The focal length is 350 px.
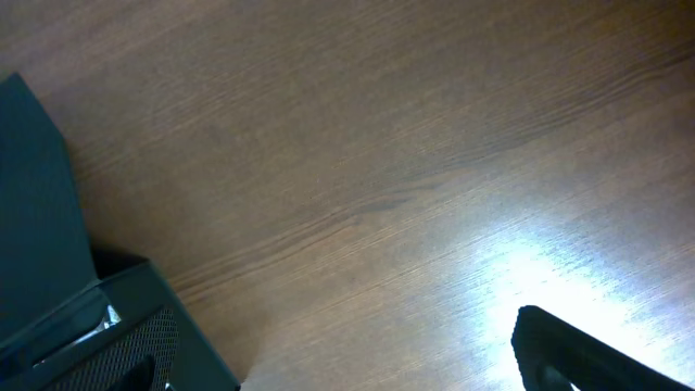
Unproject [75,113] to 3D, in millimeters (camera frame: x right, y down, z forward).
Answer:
(-292, -88, 378)

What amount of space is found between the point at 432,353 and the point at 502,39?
358 mm

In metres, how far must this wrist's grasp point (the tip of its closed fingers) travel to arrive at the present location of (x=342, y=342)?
0.336

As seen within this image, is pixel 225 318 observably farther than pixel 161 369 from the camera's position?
Yes

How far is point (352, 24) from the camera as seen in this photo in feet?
1.229

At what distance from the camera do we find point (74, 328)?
0.394 m

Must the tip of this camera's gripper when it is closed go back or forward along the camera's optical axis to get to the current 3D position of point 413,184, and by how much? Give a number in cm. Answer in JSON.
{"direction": "forward", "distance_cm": 29.4}

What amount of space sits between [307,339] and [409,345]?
4.62 inches

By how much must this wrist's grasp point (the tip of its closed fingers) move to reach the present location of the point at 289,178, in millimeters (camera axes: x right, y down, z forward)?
(-60, -52, 292)

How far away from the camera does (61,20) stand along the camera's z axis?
1.216 feet

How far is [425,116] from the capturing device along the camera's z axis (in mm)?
383

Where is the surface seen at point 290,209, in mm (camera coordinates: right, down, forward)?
(-59, 16, 389)

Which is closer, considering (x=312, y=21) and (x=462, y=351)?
(x=312, y=21)

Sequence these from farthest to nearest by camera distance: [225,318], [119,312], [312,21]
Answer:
[225,318] → [312,21] → [119,312]

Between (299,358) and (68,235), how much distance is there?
0.268m

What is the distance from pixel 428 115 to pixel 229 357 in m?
0.353

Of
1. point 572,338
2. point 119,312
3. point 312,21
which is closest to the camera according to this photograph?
point 572,338

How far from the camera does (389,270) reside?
39.6 centimetres

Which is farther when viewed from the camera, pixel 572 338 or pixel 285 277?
pixel 285 277

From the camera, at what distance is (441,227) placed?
0.393m

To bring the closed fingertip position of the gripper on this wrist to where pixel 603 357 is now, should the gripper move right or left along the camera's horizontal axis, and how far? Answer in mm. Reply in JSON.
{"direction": "right", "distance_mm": 48}

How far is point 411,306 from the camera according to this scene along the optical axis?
400 mm

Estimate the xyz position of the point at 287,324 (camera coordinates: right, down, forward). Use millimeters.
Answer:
(-65, 148, 400)

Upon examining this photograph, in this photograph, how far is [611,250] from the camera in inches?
15.65

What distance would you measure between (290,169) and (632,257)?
1.315 feet

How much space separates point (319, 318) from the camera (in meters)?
0.400

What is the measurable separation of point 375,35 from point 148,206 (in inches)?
12.22
